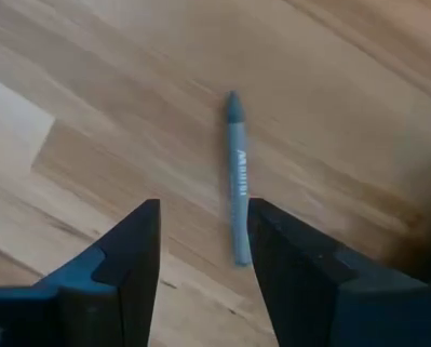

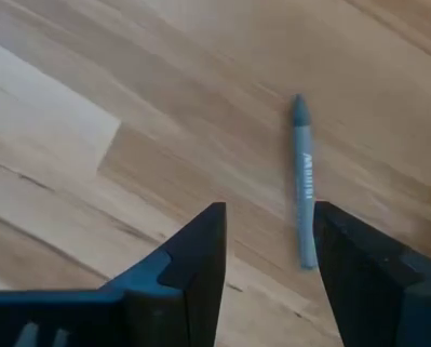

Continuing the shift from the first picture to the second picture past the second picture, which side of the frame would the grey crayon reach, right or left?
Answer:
right
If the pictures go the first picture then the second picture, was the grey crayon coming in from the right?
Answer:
no
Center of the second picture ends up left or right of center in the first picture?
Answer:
left
